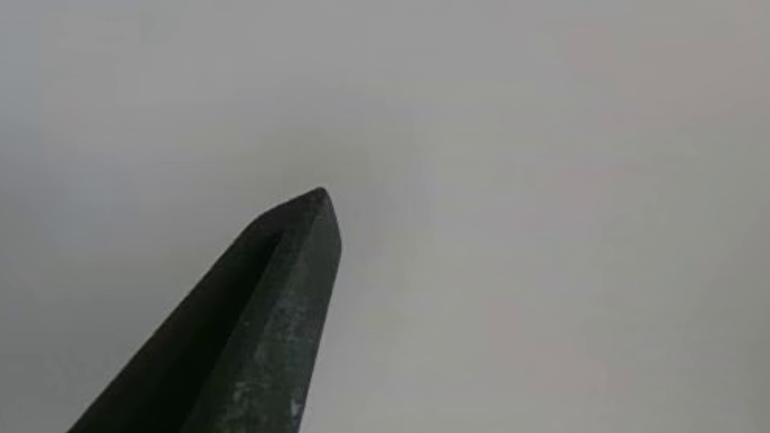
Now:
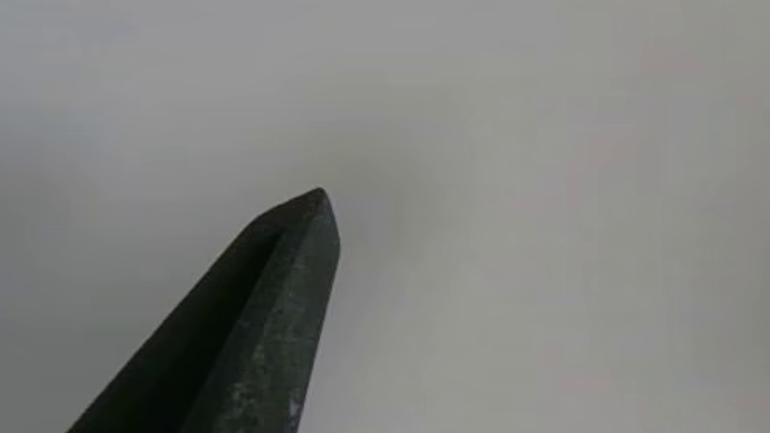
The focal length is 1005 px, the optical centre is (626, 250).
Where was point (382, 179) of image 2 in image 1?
[375, 268]
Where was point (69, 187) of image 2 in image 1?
[81, 280]
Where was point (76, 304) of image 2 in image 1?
[87, 391]
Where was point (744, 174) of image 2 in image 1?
[716, 259]
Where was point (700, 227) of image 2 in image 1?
[675, 309]
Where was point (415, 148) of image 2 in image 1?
[406, 239]
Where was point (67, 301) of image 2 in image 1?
[78, 388]
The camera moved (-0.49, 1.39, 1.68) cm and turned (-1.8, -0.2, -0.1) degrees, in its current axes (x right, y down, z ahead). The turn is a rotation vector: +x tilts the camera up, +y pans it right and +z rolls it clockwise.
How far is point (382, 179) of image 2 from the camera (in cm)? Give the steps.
Match in image 1: (375, 268)
Lens distortion: small
Corrected for the turn = (375, 268) rotated by (1.8, 0.2, 0.1) degrees = (379, 236)
Shift in y = 236 - 179 = 57 px
Pixels from centre = 236 - 250 = -14 px
Depth = (focal length * move down - pixels from centre * move ahead) / shift = (1005 * 1.39 - (-14) * 1.68) / 57 = (1396.95 - (-23.52)) / 57 = 1420.47 / 57 = 24.9 cm
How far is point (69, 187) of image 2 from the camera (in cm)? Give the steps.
Match in image 1: (81, 280)
Lens distortion: small
Corrected for the turn = (81, 280) rotated by (1.8, 0.2, 0.1) degrees = (86, 247)
Shift in y = 247 - 187 = 60 px
Pixels from centre = 247 - 250 = -3 px
Depth = (focal length * move down - pixels from centre * move ahead) / shift = (1005 * 1.39 - (-3) * 1.68) / 60 = (1396.95 - (-5.04)) / 60 = 1401.99 / 60 = 23.4 cm
